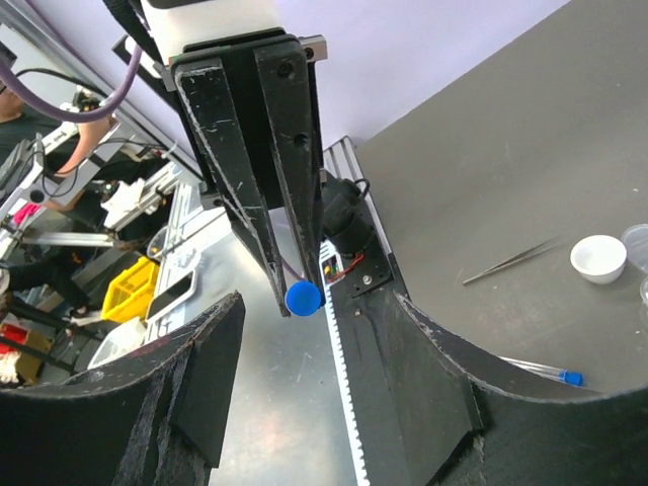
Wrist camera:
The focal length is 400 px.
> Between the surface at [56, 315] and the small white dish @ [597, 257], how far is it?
Around 356.5cm.
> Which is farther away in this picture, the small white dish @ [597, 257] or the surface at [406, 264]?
The surface at [406, 264].
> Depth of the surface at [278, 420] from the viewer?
Around 55.2cm.
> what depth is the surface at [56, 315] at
Around 303.1cm.
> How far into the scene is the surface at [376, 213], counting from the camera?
Around 67.0cm.
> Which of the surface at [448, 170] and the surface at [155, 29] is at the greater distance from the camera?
The surface at [448, 170].
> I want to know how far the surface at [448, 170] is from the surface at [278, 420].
Around 45.2cm.
